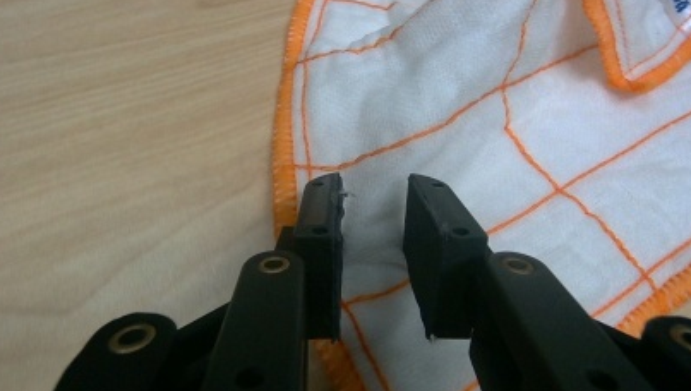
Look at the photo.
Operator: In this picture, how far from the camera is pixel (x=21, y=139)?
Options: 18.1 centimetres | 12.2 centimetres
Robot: 12.2 centimetres
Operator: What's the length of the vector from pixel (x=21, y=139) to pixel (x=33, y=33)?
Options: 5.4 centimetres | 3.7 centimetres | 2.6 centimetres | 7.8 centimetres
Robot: 5.4 centimetres
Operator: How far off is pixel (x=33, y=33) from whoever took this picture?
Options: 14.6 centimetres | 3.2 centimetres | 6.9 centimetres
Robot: 14.6 centimetres
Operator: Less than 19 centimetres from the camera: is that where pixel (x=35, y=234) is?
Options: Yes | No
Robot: Yes
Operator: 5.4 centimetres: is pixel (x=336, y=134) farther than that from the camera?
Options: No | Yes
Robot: Yes
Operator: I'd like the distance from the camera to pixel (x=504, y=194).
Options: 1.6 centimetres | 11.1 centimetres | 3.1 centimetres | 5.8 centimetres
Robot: 11.1 centimetres
